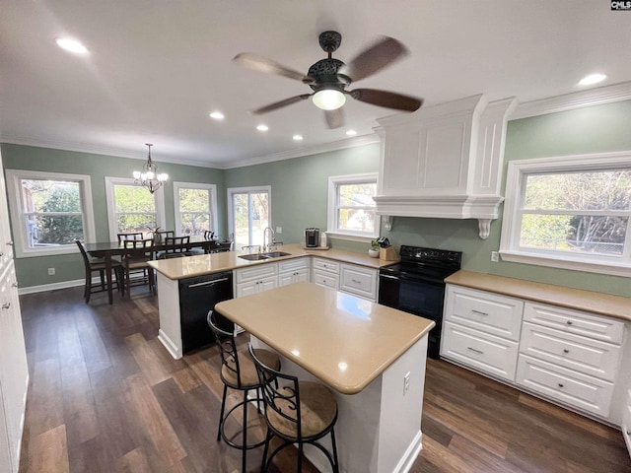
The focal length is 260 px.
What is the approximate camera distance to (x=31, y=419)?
1.87 metres

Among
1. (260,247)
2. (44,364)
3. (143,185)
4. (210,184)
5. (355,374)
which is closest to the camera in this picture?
(355,374)

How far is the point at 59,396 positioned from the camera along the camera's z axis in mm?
2098

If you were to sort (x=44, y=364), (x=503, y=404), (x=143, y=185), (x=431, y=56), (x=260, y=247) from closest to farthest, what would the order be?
1. (x=431, y=56)
2. (x=503, y=404)
3. (x=44, y=364)
4. (x=260, y=247)
5. (x=143, y=185)

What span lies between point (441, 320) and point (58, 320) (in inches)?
183

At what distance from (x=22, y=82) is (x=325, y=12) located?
2.57 metres

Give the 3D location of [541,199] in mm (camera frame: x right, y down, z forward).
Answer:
(2205, -360, 2545)

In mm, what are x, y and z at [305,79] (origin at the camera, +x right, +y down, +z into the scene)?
(-57, -868, 1442)

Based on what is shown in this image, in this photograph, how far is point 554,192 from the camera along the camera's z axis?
2.48m

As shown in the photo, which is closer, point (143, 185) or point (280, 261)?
point (280, 261)

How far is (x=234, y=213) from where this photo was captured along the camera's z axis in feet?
21.4

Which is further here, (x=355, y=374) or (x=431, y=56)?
(x=431, y=56)

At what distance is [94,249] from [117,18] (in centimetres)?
359

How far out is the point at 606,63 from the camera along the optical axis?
1.76 meters

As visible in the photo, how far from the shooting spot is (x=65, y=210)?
4598 mm

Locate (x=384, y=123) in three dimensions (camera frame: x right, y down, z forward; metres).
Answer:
(0.78, -1.29, 2.98)

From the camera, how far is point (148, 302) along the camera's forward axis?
4062 millimetres

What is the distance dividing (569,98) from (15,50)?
415 centimetres

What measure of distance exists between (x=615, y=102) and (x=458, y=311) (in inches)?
83.9

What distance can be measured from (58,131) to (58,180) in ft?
4.06

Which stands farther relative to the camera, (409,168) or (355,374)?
(409,168)

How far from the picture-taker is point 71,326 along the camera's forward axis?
3.23 m

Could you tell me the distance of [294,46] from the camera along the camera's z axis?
1654 mm
